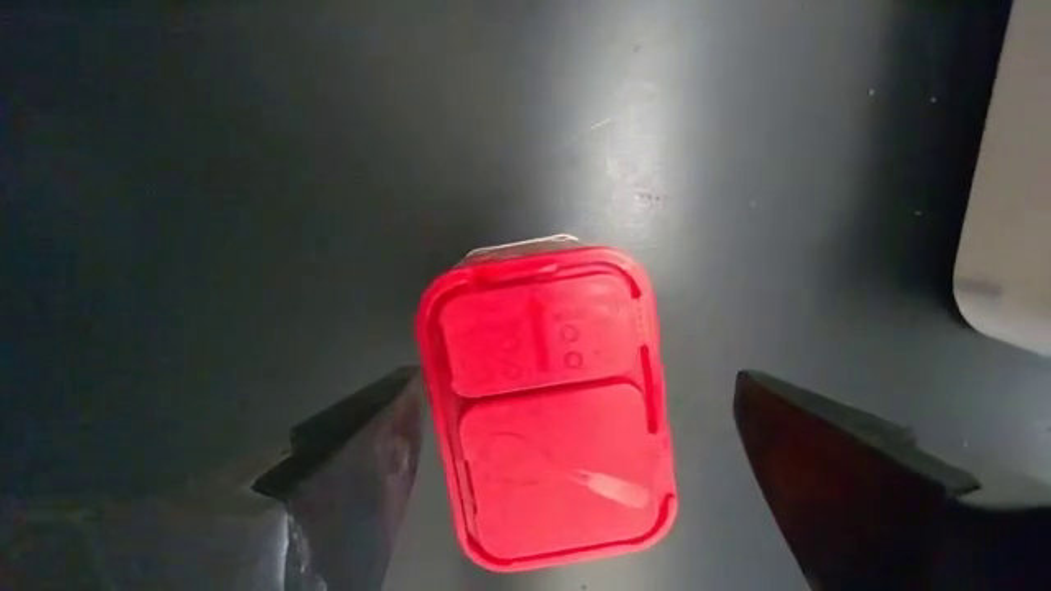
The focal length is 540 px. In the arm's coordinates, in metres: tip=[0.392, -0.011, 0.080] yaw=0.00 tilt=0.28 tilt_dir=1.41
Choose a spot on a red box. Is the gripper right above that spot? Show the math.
Red box: pixel (546, 426)
Going straight down, the gripper lands at: (586, 391)
Gap right in the image ≈ -0.009 m
Gap up in the image ≈ -0.006 m
Image right, in the arm's axes = (cos(yaw), sin(yaw)) = (cos(0.00), sin(0.00)) = (1.000, 0.000)
Image up, in the arm's axes = (-sin(yaw), cos(yaw)) = (0.000, 1.000)
Move = gap right × image right + gap up × image up = -0.009 × (1.000, 0.000) + (-0.006) × (0.000, 1.000) = (-0.009, -0.006) m
New position = tip + move = (0.392, -0.011) + (-0.009, -0.006) = (0.383, -0.017) m
Distance to move = √((-0.009)² + (-0.006)²) = 0.011 m
Lined up (within 0.02 m)? 0.011 < 0.02, so yes
